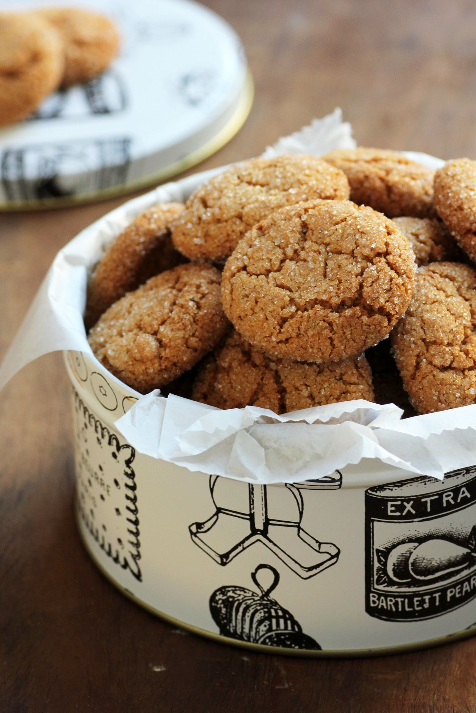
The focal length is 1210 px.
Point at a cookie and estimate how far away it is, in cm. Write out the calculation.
Position in the image: (319, 281)
Endpoints: (223, 304), (413, 257)
Apparent size = √((413 - 223)² + (304 - 257)²) = 196 px
Real size ≈ 5.9 cm
Depth = focal length · real size / apparent size = 1210 · 5.9 / 196 = 36.4 cm
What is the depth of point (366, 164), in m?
0.42
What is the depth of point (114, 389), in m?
0.38
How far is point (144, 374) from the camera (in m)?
0.38
